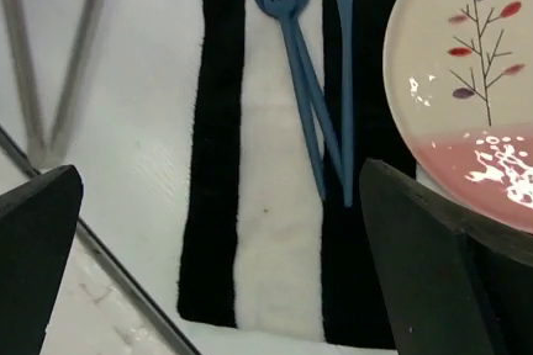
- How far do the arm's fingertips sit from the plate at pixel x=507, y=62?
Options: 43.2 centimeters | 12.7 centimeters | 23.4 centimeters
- 23.4 centimeters
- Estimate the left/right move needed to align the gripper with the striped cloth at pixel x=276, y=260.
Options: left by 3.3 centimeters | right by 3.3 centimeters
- right by 3.3 centimeters
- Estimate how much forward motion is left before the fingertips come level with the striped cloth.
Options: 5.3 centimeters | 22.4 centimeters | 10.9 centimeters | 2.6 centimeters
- 5.3 centimeters
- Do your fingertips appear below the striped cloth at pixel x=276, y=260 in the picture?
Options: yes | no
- no
